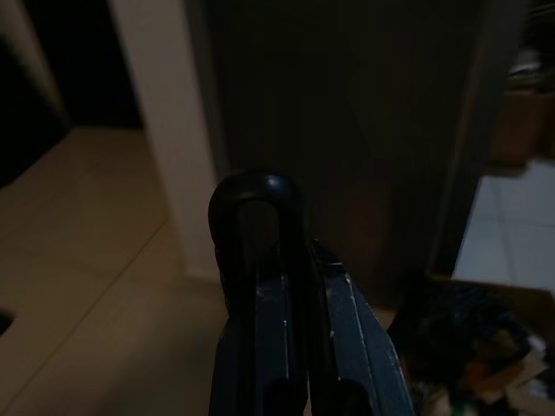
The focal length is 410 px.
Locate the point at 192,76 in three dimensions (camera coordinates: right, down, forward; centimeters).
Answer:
(-15.4, -24.0, 73.2)

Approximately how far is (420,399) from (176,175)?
645mm

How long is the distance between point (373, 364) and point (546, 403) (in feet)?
2.557

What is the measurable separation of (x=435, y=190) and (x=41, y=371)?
100.5cm

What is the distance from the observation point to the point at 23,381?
0.959 meters

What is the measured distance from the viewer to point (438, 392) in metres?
0.699

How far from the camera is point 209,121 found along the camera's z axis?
2.627 ft

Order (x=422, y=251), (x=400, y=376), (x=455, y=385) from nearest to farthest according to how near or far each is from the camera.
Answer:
(x=400, y=376)
(x=455, y=385)
(x=422, y=251)

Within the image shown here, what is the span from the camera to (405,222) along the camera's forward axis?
33.77 inches

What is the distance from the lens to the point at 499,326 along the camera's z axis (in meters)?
0.744

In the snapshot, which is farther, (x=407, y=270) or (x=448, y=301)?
(x=407, y=270)

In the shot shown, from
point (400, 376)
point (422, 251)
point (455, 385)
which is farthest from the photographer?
point (422, 251)

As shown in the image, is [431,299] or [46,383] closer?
[431,299]

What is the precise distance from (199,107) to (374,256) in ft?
1.665

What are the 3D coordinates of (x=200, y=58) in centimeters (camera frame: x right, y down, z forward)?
(-14.2, -27.6, 74.3)

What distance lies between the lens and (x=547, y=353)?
2.585 feet

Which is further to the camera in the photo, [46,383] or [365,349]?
[46,383]

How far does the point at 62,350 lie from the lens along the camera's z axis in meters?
1.023

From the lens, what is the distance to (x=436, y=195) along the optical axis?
802 mm

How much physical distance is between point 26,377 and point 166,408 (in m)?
0.381

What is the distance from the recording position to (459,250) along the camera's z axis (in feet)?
2.810

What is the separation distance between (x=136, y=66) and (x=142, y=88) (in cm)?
4.2

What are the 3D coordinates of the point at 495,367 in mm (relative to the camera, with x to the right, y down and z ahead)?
(375, 276, 705)
